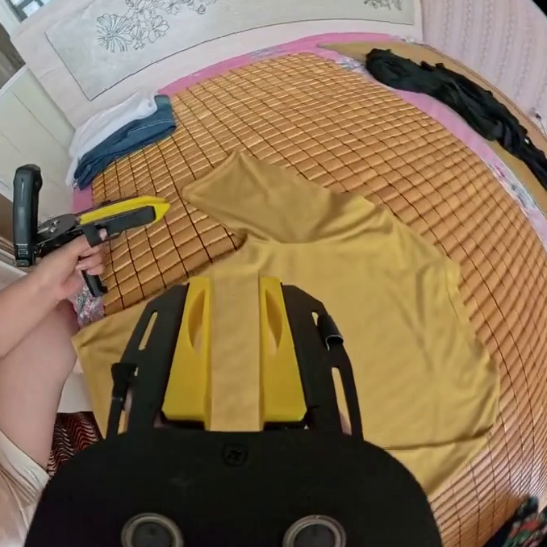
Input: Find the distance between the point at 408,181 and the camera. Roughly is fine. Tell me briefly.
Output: Somewhere near 350 mm.
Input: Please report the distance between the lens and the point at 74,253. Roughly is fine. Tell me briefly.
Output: Its depth is about 201 mm.
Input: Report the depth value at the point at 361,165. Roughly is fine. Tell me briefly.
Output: The camera is 365 mm from the point at 361,165.
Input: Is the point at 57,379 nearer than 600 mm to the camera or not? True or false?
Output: true
